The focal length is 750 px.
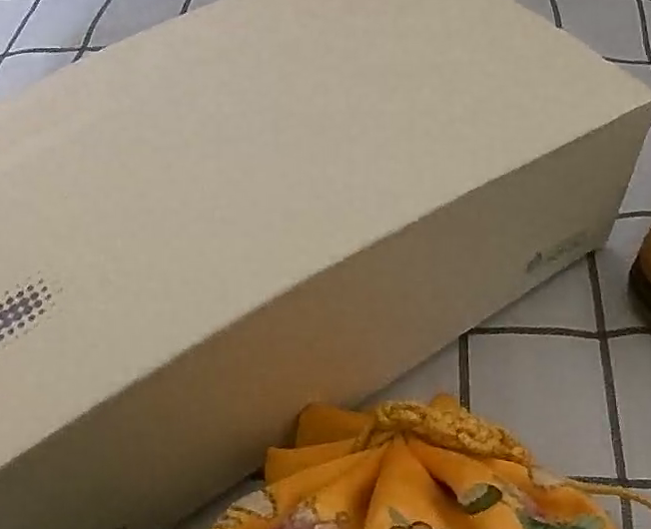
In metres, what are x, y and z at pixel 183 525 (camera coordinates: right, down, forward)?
(-0.031, 0.053, 0.146)

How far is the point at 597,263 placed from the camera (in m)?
0.183

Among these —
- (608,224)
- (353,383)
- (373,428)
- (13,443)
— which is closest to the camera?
(13,443)

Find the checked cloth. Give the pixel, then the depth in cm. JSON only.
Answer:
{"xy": [527, 383], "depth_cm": 16.3}

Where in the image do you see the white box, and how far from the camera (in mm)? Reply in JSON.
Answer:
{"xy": [218, 264], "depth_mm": 122}

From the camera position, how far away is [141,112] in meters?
0.150

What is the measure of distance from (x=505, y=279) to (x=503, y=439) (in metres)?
0.052

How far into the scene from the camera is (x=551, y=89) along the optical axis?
15.1 cm

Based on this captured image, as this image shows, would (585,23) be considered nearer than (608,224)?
No

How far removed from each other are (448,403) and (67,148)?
3.55 inches

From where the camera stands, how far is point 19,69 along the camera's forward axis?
25.6 cm

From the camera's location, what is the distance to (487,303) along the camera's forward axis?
0.540 ft

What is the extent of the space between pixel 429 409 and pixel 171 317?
0.149ft

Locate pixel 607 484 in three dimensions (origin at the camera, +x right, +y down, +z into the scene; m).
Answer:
(0.059, 0.046, 0.144)

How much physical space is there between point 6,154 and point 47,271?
0.038 metres

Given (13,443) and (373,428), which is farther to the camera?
(373,428)

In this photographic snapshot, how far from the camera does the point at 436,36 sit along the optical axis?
164 millimetres

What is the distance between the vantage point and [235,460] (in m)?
0.142

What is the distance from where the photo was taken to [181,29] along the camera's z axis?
170 mm
